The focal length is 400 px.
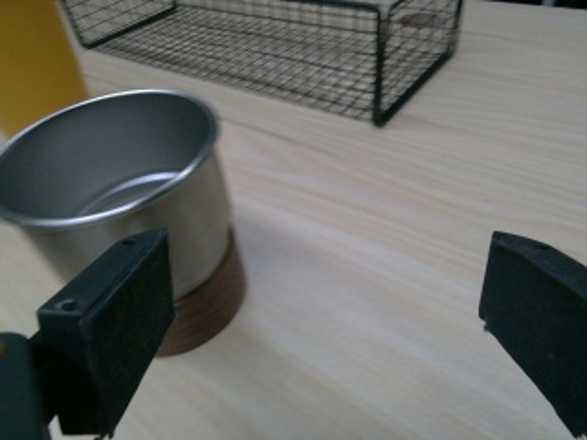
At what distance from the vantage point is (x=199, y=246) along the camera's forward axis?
0.140 m

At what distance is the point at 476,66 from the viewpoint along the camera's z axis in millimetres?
334

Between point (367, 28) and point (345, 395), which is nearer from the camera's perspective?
point (345, 395)

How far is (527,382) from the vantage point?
5.86 inches

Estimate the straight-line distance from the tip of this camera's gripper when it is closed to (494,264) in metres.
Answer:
0.045

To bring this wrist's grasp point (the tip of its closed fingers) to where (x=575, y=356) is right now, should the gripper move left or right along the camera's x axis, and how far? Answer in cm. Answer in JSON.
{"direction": "right", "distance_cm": 4.0}

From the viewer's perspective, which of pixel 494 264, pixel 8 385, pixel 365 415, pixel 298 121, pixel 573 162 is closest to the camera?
pixel 8 385

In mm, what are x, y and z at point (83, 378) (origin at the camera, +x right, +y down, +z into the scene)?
(-34, 25, 63)

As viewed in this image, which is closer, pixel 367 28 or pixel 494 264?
pixel 494 264

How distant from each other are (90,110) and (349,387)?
0.498 feet

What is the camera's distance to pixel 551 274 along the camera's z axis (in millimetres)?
72

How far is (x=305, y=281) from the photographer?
0.623 feet

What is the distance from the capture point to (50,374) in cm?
6.2

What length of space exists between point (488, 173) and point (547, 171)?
0.033 m

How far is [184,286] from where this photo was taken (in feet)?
0.485

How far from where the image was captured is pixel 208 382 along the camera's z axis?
0.159 metres

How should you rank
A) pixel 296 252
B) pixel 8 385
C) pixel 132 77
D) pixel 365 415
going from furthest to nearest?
1. pixel 132 77
2. pixel 296 252
3. pixel 365 415
4. pixel 8 385

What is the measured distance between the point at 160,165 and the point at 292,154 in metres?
0.104

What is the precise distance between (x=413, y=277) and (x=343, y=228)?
0.045 metres

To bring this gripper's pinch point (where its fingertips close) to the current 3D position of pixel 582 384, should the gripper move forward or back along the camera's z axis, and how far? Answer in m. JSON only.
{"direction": "back", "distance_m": 0.046}

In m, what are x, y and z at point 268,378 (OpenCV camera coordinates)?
(-0.010, 0.063, 0.158)

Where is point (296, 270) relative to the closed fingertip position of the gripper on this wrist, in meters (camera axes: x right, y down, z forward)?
(-0.006, 0.018, 0.083)

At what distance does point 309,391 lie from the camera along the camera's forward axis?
0.153 metres

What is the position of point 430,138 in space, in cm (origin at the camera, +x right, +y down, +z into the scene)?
(9.0, -5.4, 26.4)

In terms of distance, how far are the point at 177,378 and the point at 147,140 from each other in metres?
0.102

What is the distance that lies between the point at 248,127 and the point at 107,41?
278mm

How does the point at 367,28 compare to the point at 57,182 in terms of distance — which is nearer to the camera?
the point at 57,182
